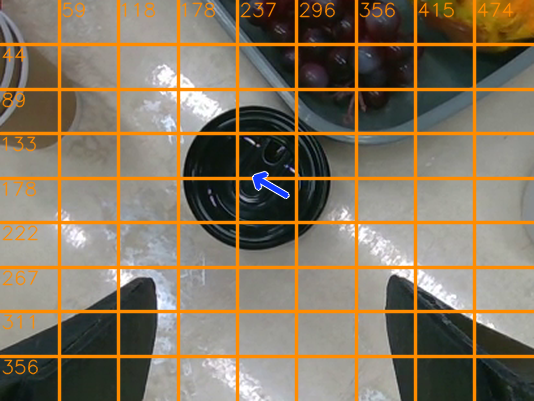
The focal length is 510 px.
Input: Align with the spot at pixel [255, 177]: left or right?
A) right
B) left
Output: B)
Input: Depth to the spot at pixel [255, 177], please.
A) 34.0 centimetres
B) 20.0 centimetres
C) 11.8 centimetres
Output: A)
